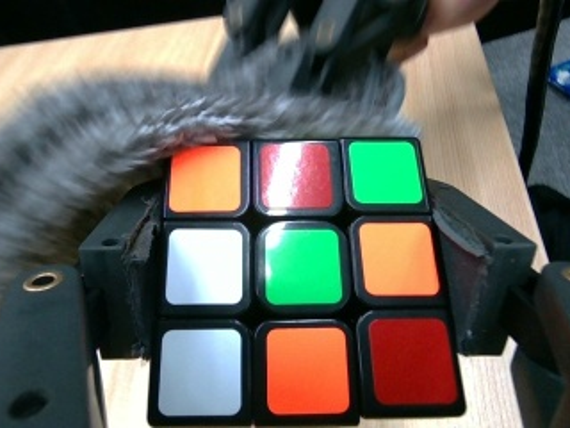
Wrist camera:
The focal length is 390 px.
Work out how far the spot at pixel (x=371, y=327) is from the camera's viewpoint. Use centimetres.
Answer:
Depth: 7.7 centimetres.
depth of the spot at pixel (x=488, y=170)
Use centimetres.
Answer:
I'd estimate 25.1 centimetres.
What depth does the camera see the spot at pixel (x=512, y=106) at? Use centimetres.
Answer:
Depth: 117.7 centimetres.
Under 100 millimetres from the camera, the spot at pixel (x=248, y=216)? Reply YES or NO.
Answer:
YES
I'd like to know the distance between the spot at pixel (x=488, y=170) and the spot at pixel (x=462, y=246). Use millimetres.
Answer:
Somewhere around 201 millimetres.
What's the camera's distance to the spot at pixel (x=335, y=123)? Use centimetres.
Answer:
Roughly 11.2 centimetres from the viewpoint.
